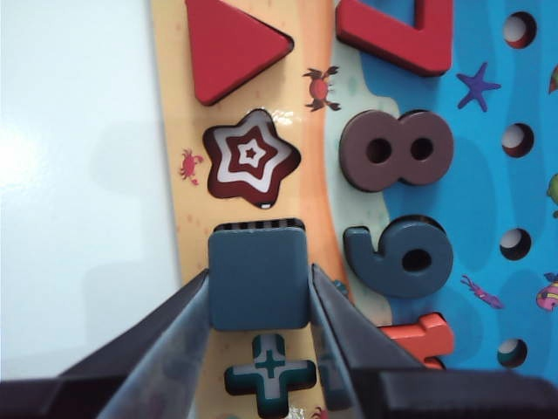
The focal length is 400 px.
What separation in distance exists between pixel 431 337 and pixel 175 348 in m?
0.098

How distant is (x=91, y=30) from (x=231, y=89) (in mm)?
49

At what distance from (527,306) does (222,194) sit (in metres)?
0.127

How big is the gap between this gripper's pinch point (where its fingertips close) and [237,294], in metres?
0.031

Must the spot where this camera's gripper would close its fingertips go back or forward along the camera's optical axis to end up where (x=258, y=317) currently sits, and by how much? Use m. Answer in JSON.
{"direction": "forward", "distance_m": 0.029}

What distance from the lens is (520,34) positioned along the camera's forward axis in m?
0.141

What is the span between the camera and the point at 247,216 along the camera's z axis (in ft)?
0.469

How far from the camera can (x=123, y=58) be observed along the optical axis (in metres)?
0.133

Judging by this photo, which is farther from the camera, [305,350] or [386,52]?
[305,350]

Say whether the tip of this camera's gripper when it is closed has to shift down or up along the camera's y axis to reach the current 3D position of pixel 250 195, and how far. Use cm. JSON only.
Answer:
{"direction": "up", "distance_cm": 4.2}

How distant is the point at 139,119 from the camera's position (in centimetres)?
13.7

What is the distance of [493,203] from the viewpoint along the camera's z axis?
0.148 metres

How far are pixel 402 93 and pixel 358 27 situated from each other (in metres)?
0.027

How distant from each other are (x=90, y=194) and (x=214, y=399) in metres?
0.090

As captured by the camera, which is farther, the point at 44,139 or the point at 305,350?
the point at 305,350

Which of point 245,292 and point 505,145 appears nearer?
point 245,292

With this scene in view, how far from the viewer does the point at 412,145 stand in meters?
0.140

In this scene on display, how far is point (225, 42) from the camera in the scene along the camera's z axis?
4.97 inches

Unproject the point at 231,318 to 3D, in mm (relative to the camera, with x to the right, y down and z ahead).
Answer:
(-17, 35, 125)

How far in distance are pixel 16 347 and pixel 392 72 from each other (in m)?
0.159

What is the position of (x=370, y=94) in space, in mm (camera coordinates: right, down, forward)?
(30, -39, 137)

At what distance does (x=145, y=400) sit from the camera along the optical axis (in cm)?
7.9

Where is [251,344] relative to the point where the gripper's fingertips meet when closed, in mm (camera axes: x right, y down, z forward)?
(-4, 15, 56)

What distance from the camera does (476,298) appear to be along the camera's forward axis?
154mm

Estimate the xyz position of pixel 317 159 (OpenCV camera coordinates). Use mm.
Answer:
(12, -17, 141)
